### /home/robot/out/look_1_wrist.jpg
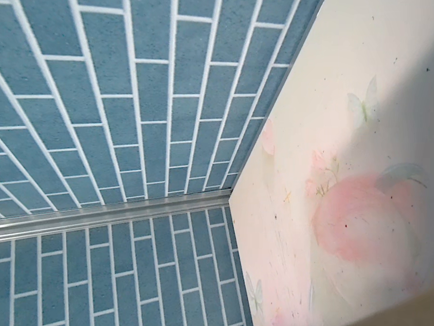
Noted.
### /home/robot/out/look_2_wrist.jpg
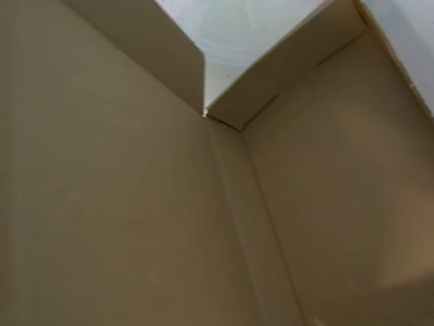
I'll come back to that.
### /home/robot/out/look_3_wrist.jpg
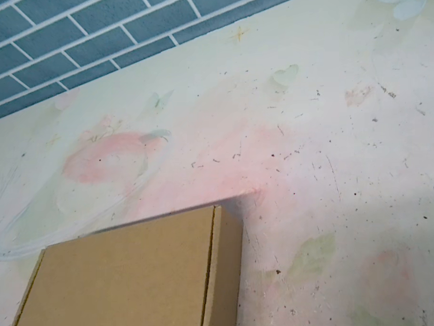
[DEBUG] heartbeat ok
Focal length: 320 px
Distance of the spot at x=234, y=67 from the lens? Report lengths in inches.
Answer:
17.9 inches
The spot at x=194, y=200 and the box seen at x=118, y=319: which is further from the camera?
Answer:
the spot at x=194, y=200
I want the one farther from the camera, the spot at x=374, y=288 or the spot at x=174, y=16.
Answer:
the spot at x=174, y=16
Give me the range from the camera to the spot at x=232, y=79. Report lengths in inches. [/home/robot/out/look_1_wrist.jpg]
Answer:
17.8 inches
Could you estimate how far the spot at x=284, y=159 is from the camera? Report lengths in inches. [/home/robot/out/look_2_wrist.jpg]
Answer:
10.1 inches
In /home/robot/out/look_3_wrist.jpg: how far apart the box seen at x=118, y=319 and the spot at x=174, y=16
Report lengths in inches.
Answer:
17.6 inches
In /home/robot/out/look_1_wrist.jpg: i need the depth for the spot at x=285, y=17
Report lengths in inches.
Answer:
14.4 inches
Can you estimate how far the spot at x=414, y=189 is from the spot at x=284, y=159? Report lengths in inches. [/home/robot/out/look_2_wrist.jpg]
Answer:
4.1 inches
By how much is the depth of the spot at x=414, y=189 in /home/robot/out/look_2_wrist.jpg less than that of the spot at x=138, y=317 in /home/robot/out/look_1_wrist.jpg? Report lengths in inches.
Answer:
20.7 inches
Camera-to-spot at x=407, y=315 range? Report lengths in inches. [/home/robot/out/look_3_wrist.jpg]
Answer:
7.5 inches
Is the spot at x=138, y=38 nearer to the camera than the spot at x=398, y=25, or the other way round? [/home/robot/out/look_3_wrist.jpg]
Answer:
the spot at x=398, y=25
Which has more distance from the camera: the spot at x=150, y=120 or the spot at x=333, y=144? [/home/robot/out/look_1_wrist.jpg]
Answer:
the spot at x=150, y=120
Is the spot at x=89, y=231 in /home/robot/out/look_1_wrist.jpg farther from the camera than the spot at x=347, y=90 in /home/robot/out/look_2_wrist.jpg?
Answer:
yes
